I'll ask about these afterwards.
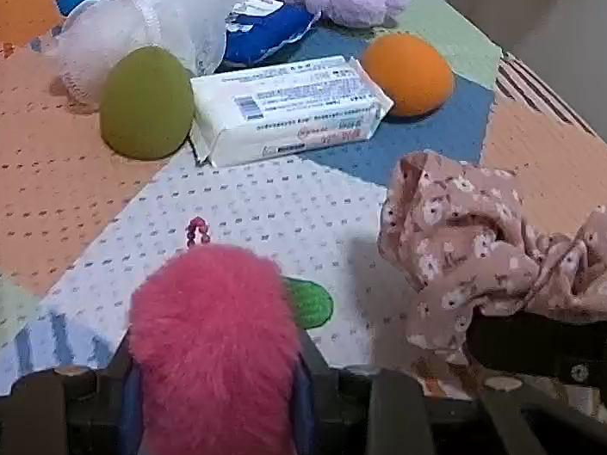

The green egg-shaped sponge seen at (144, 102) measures 4.0 cm across.
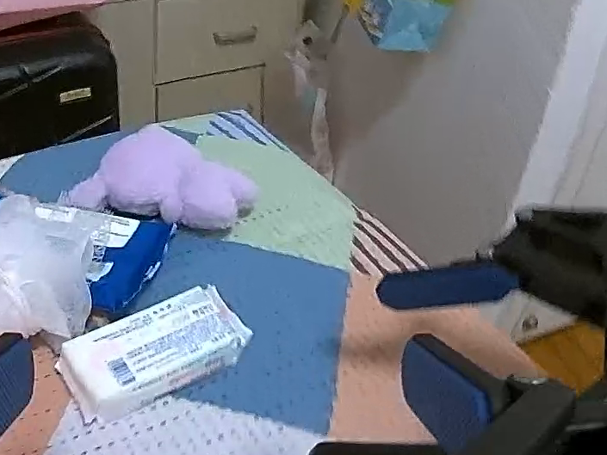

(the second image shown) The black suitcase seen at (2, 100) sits 88.9 cm from the camera.
